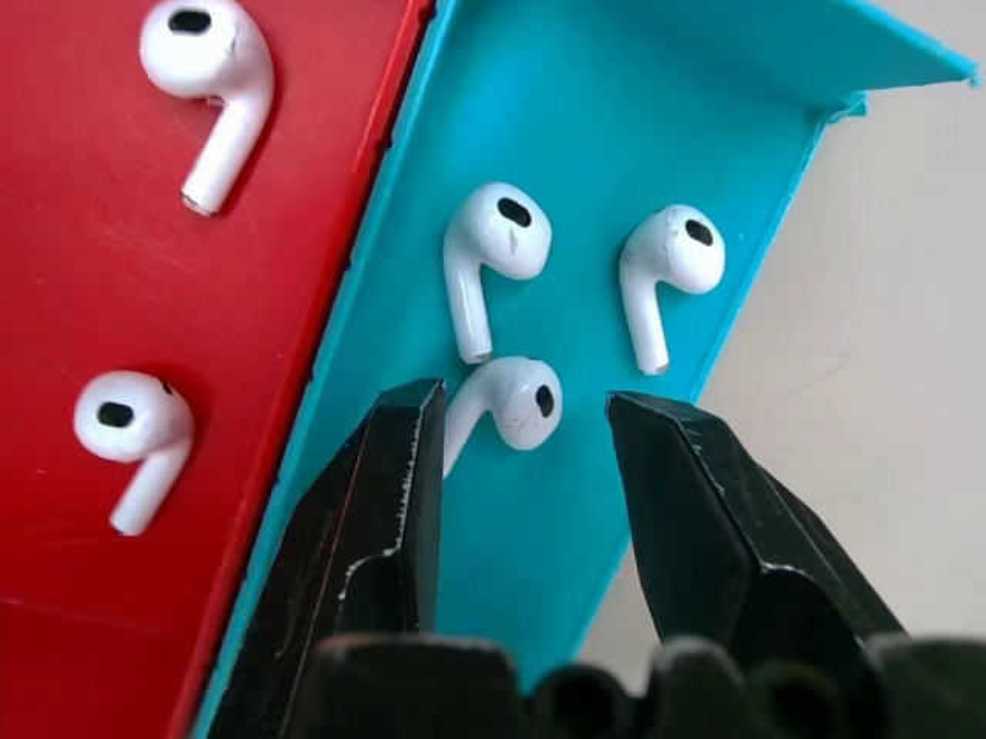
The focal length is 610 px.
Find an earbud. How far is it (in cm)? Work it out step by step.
Pixel: (516, 405)
Edge pixels: (486, 364), (508, 446)
Span in pixels = sqrt((508 - 486)^2 + (446 - 364)^2) = 85 px
Real span: about 1.6 cm
Distance = focal length * real span / span in pixels = 610 * 1.6 / 85 = 11.5 cm
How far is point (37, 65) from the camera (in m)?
0.09
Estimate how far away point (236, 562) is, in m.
0.09
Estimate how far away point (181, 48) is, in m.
0.09
